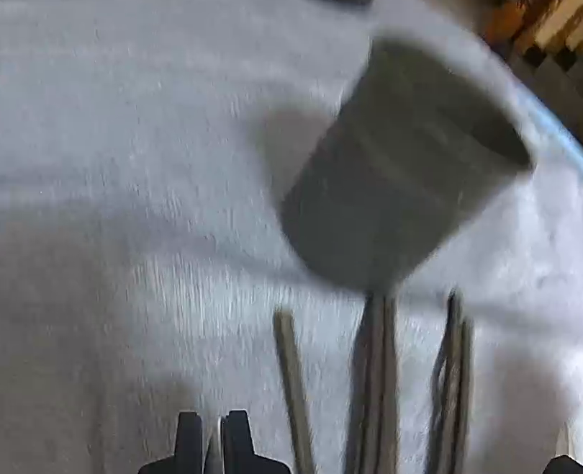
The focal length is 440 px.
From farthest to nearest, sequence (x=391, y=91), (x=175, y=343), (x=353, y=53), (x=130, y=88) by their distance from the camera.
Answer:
(x=353, y=53), (x=130, y=88), (x=175, y=343), (x=391, y=91)

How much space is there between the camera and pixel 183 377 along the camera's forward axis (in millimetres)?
162

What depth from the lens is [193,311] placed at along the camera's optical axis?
0.582ft

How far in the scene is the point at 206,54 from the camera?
0.28m

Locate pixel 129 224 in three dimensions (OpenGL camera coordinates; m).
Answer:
(-0.071, 0.007, -0.187)

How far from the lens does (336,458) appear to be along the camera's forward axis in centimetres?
17.0

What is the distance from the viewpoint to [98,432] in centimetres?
13.6

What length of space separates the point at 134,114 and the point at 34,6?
0.14 meters

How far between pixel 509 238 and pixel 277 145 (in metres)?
0.19

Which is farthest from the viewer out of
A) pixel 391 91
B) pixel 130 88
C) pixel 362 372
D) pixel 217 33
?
pixel 217 33

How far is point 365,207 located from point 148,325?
0.10m

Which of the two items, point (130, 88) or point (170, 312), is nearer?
point (170, 312)

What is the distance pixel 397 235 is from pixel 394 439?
91 mm

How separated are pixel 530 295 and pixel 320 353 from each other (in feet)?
0.64

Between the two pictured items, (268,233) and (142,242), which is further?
(268,233)

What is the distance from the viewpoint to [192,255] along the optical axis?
192 mm

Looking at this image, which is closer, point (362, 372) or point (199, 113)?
point (362, 372)

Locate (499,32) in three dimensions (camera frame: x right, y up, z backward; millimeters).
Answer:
(1572, 1528, -2733)

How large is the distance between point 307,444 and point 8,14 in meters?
0.33

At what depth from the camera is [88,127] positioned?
20.9 centimetres

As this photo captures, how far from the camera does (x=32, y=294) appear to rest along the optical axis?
0.15 metres

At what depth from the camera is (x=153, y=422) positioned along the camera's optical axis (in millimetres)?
148

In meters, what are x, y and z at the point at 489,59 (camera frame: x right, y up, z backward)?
(0.293, 0.262, -0.559)
